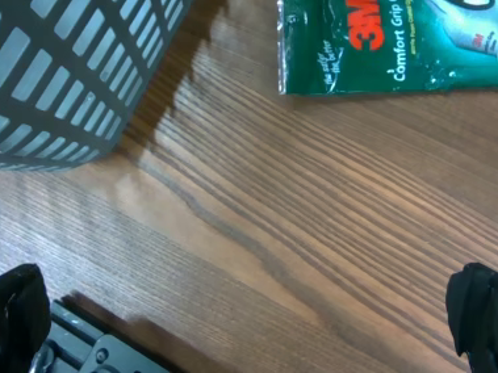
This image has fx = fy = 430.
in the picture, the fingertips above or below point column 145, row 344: Above.
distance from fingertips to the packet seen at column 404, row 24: 343 mm.
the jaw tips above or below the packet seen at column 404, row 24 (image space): Below.
